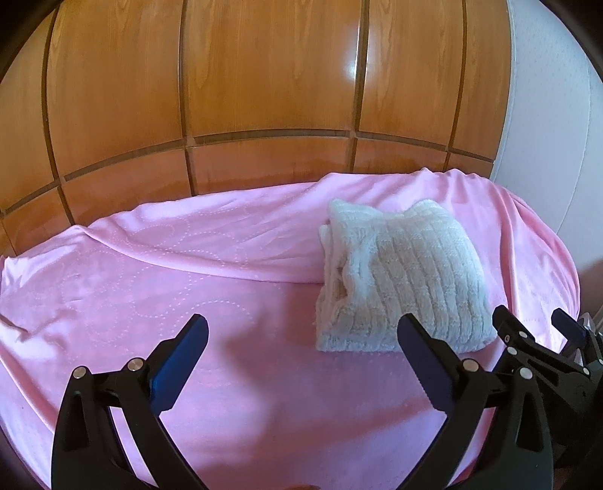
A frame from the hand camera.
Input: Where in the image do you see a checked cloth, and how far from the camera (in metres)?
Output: There isn't a checked cloth in this view.
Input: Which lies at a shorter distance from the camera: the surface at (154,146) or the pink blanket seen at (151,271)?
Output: The pink blanket seen at (151,271)
